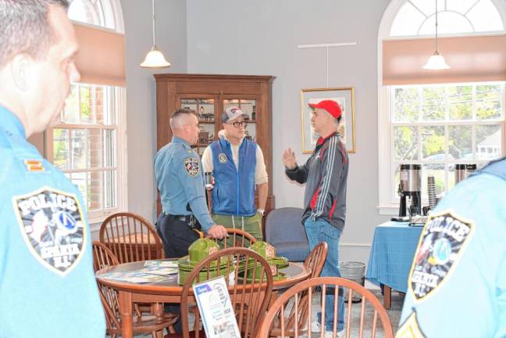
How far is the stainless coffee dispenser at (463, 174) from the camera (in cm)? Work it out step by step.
Opposite edges: (454, 168), (476, 168)
Real size ~ 17.8 cm
Size in pixels = 476 - 454 = 22 px
Focal length ~ 690 px
Distance from the camera = focal length * real size / size in pixels = 690 * 17.8 / 22 = 558.3 cm
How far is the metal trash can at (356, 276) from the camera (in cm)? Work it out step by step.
Opposite edges: (353, 261), (353, 303)
Real size ~ 39.6 cm
Size in pixels = 303 - 261 = 42 px
Distance from the camera = focal length * real size / size in pixels = 690 * 39.6 / 42 = 650.6 cm
